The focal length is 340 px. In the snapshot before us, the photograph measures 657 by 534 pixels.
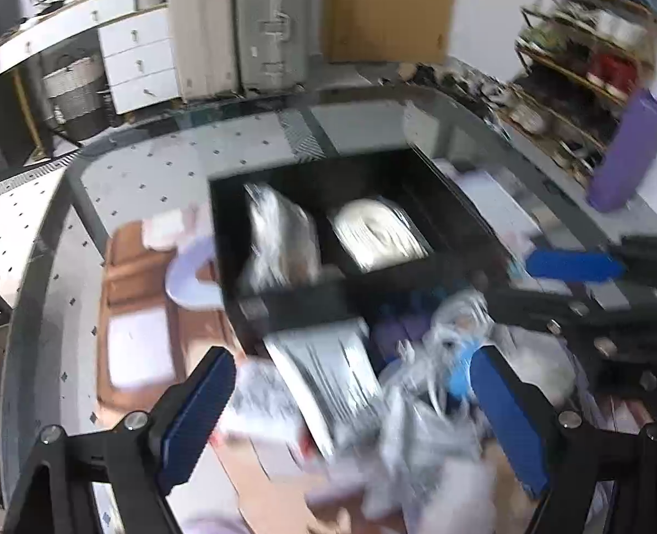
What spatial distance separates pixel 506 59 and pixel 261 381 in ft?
7.081

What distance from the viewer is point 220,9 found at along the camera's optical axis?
3.603 ft

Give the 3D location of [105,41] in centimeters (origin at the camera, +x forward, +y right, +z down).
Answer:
(101.5, -103.0, -98.6)

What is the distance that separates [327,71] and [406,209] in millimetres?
1877

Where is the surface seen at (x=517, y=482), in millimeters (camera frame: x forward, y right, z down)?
(162, 119, 142)

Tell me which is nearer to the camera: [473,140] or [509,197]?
[509,197]

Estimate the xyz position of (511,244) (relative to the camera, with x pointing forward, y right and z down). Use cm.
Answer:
(29.9, 18.0, -2.1)

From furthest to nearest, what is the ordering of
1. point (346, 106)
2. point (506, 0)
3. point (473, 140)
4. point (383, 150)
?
point (506, 0) > point (346, 106) > point (473, 140) > point (383, 150)

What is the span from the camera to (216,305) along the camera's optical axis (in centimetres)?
25.1

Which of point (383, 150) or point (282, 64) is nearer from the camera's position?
point (383, 150)

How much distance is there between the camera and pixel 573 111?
1070 mm

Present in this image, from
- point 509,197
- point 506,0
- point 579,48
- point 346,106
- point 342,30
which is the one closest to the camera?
point 509,197

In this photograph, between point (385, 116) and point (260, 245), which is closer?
point (260, 245)

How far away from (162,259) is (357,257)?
0.174 metres

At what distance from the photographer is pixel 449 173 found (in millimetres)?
373

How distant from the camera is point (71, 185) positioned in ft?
1.299

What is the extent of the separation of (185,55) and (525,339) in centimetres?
163.2

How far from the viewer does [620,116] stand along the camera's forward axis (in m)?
0.946

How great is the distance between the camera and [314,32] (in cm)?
172.2

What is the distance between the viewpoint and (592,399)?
0.630 ft

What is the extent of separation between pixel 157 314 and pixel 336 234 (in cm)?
16.2

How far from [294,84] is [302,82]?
42 mm

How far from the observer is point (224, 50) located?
1.265 metres
